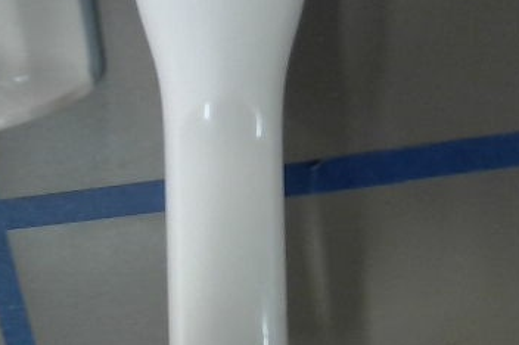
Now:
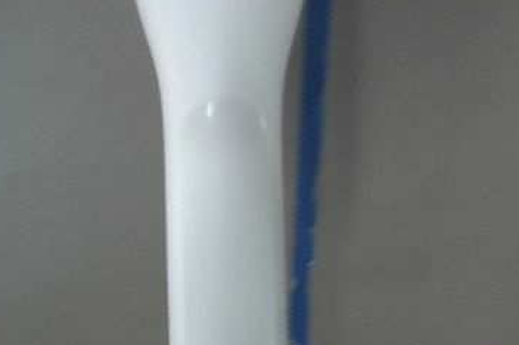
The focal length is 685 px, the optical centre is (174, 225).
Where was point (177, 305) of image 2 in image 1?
moved
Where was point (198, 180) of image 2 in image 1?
moved
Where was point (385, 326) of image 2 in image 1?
out of view
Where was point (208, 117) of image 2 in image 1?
moved
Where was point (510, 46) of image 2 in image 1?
out of view
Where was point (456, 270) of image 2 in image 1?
out of view
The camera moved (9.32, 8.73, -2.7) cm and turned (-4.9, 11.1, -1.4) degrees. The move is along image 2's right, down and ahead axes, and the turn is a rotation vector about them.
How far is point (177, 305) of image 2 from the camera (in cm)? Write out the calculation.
Match in image 1: it moved, so can't triangulate
Depth by eye ≈ 13.7 cm
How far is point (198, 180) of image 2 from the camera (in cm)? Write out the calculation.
Match in image 1: it moved, so can't triangulate
Depth by eye ≈ 13.4 cm
